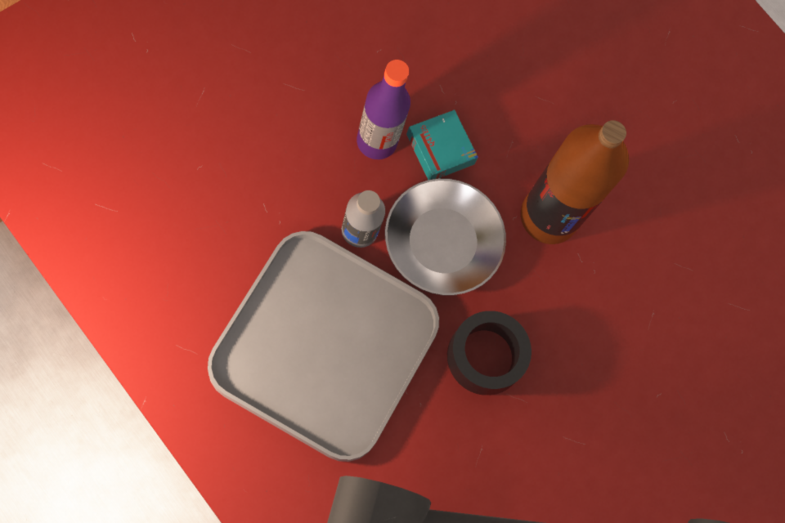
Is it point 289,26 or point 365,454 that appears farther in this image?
point 289,26

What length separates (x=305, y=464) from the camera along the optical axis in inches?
61.85

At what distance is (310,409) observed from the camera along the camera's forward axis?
1590 millimetres

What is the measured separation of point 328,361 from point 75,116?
0.50 m

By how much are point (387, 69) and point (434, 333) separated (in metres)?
0.37

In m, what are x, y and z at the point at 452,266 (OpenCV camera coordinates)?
(0.085, 0.008, 1.674)

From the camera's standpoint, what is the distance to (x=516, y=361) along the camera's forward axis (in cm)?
161.0

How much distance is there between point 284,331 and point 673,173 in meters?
0.63

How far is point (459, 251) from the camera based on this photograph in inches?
66.21

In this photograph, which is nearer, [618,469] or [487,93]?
[618,469]

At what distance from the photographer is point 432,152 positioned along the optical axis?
5.556 ft

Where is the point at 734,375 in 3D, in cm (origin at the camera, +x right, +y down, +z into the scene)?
(48.9, 16.3, 168.3)

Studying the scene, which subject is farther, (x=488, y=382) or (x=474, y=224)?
(x=474, y=224)

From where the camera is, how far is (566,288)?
1.69 m

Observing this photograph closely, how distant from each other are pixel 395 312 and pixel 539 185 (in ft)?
0.87

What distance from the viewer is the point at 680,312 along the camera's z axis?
170.1 cm

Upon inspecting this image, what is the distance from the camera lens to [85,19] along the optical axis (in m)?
1.72
